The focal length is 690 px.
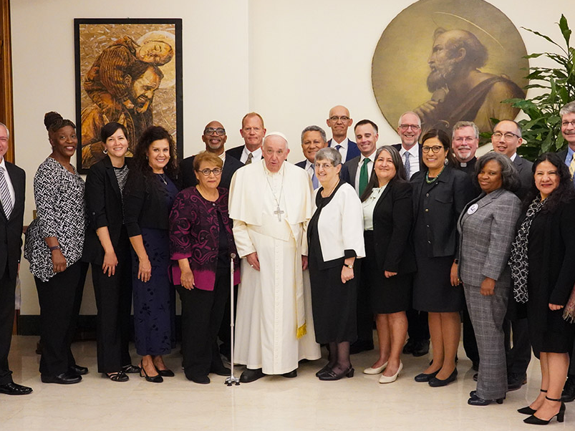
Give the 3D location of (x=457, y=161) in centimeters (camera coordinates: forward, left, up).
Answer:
(483, -120, 38)

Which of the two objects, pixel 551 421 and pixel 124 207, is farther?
pixel 124 207

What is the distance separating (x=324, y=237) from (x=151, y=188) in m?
1.22

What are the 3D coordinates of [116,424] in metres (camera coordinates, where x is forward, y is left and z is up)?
(3.98, 0.99, -1.21)

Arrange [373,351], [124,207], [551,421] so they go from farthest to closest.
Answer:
[373,351] → [124,207] → [551,421]

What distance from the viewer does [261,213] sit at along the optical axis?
479 centimetres

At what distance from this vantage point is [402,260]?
465 centimetres

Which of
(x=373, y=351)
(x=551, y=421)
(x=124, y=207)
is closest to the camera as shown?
(x=551, y=421)

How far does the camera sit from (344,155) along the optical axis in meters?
5.94

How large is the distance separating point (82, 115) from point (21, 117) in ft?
1.81

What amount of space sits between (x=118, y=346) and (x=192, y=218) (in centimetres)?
109

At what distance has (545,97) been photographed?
6.14 meters

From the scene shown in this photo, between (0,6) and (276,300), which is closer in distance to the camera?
(276,300)

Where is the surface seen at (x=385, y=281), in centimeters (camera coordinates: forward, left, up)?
(473, -68, -46)

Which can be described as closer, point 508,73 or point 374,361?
point 374,361

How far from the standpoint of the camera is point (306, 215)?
16.0ft

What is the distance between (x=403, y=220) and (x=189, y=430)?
1.91 m

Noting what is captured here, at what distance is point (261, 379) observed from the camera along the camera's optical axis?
16.0ft

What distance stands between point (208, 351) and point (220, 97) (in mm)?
2468

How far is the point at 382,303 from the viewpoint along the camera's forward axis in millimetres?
4749

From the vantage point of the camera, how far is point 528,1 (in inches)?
257

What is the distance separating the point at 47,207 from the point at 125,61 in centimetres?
208

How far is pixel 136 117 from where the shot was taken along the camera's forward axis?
20.4 feet
